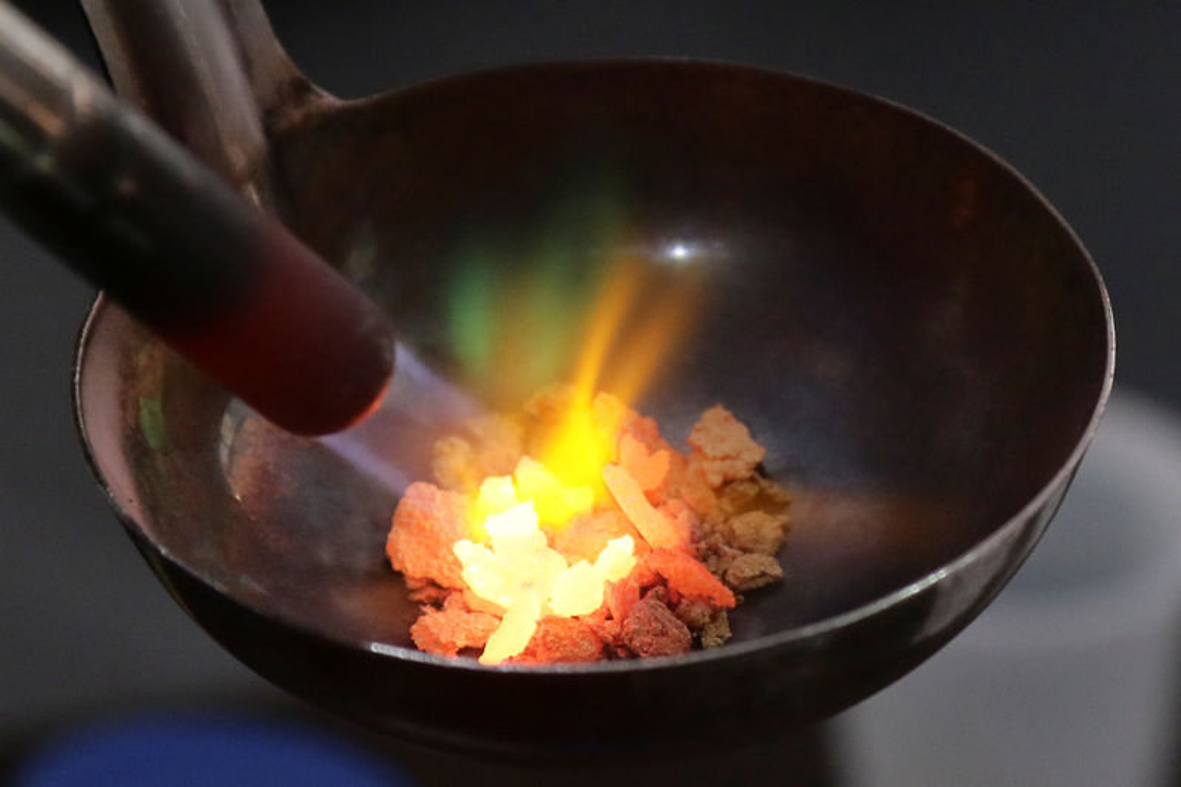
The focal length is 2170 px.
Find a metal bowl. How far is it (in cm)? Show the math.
Position in the image: (792, 335)
Edge pixels: (98, 476), (1109, 313)
Apparent span = sqrt((1109 - 98)^2 + (476 - 313)^2) = 1024 px
Actual span: about 9.5 cm
Depth = focal length * actual span / apparent span = 2170 * 9.5 / 1024 = 20.1 cm
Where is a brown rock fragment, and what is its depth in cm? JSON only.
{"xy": [724, 446], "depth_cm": 20.6}
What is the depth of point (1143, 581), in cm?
28.1
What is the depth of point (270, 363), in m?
0.175
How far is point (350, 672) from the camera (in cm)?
16.0
